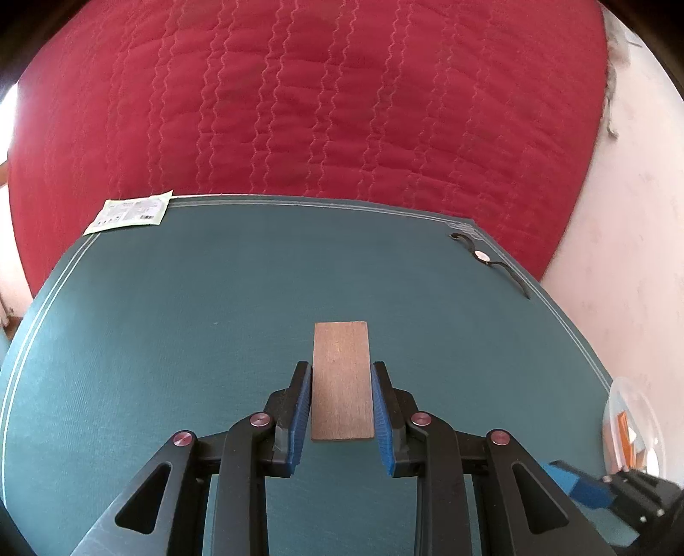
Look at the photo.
Input: Point to the red wavy-stitched quilt.
Output: (321, 99)
Input: Farther one, the spot at pixel (328, 307) or the spot at pixel (453, 163)?
Output: The spot at pixel (453, 163).
Input: I'm trying to figure out how much farther back the spot at pixel (234, 202) is than the brown wooden block @ (341, 381). Any idea (inches)? Round it.
Output: About 10 in.
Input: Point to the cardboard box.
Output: No cardboard box in view.
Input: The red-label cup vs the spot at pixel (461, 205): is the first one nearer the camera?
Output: Not in this picture.
Input: depth from camera for the teal mat @ (193, 321)
In inches, please. Round it.
Output: About 8 in.
